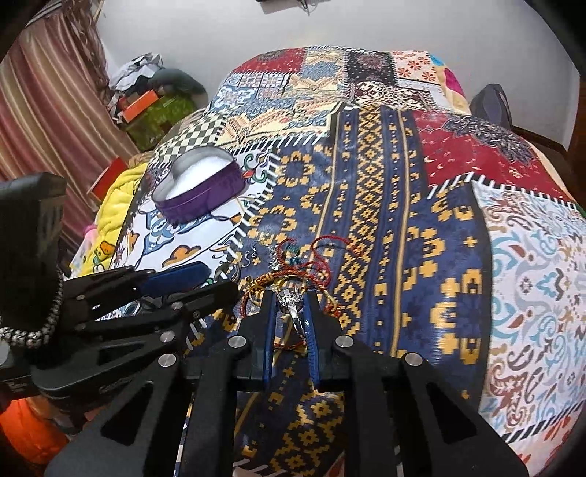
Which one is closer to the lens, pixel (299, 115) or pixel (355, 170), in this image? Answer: Between pixel (299, 115) and pixel (355, 170), the lens is nearest to pixel (355, 170).
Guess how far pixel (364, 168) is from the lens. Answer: From the viewpoint of this photo, pixel (364, 168) is 199 mm away.
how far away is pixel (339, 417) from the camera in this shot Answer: The camera is separated from pixel (339, 417) by 89 mm.
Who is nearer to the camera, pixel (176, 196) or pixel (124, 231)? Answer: Between pixel (176, 196) and pixel (124, 231), the one more in the foreground is pixel (176, 196).
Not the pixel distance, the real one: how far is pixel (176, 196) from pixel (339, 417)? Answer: Measured point to point, pixel (176, 196) and pixel (339, 417) are 218 mm apart.
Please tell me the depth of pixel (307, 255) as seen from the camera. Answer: The camera is separated from pixel (307, 255) by 166 mm.
